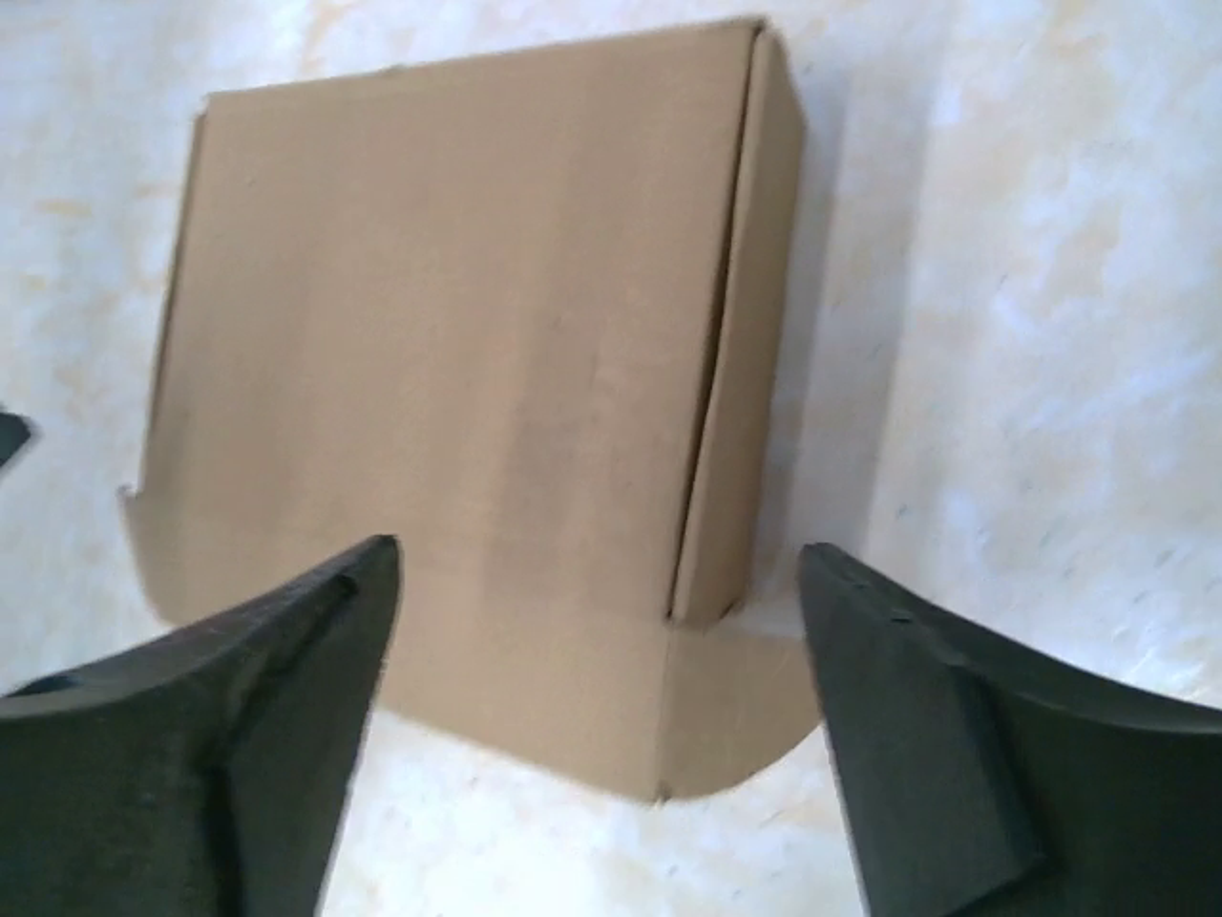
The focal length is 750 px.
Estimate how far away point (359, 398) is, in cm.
27.7
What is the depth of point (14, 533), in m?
0.490
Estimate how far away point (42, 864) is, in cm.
5.9
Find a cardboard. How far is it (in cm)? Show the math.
Pixel: (478, 291)
Edge pixels: (459, 62), (475, 740)
Span in the image = sqrt((475 - 459)**2 + (740 - 62)**2) = 678 px
True span ~ 23.9 cm
Depth = focal length * true span / span in the image = 750 * 23.9 / 678 = 26.4 cm
